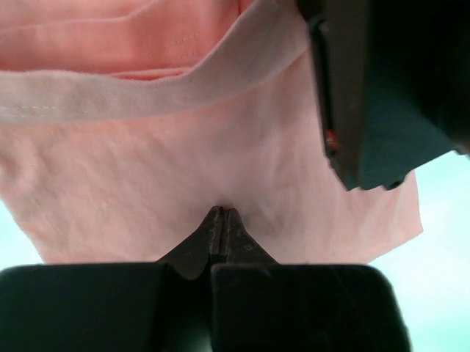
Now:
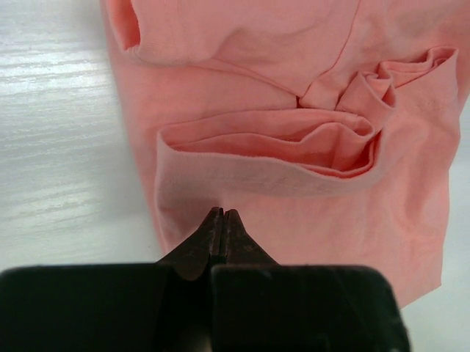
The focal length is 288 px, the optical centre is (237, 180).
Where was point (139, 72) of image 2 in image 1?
out of view
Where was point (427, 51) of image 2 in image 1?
out of view
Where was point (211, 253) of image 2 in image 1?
on the gripper
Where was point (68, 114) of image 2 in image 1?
out of view
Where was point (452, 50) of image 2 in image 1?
out of view
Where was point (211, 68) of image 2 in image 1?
out of view
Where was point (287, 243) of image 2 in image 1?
[174, 177]
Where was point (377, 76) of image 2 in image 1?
out of view
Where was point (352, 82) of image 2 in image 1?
out of view
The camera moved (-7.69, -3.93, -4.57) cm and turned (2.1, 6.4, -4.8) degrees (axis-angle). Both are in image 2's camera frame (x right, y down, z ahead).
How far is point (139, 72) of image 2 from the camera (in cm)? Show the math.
Match in image 1: out of view, so can't triangulate
Depth ≈ 12.9 cm
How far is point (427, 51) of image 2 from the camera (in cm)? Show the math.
Match in image 1: out of view, so can't triangulate
Depth ≈ 15.9 cm
